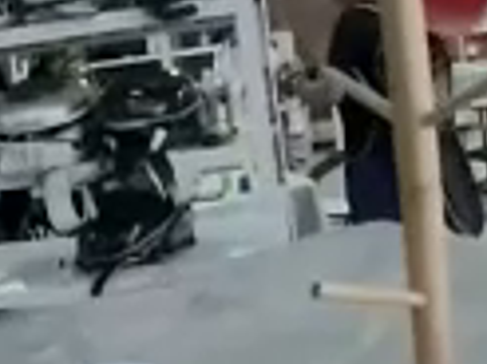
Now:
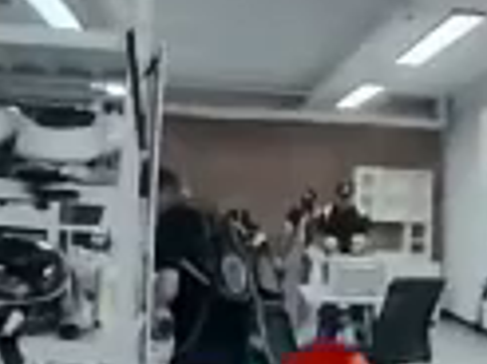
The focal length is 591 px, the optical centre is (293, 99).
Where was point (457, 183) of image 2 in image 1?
out of view
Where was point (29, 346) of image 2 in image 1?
[177, 158]
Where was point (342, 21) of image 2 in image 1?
out of view
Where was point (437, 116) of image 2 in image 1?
out of view
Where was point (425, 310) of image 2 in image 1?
out of view
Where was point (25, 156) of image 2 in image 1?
out of view
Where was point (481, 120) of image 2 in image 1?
out of view
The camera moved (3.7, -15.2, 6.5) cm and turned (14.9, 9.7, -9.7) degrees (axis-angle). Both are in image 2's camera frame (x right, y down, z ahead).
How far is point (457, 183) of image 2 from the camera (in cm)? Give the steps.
Same point in image 1: out of view, so can't triangulate
Depth ≈ 567.5 cm
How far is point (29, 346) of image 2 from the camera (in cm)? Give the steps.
Same point in image 1: (177, 158)
Lens distortion: too large to triangulate
Depth ≈ 139.1 cm
